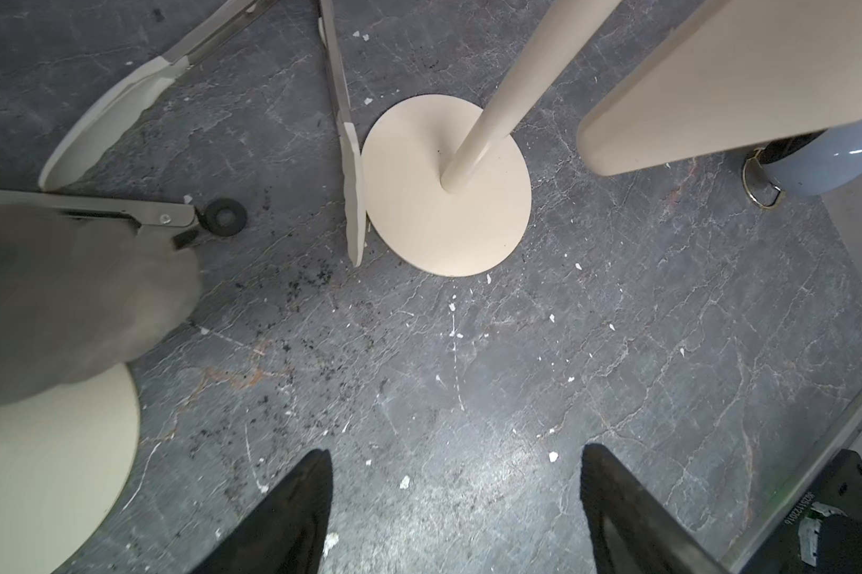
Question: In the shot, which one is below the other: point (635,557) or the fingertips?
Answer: Point (635,557).

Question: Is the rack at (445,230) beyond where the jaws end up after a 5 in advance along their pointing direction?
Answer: Yes.

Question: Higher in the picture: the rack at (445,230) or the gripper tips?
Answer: The rack at (445,230).

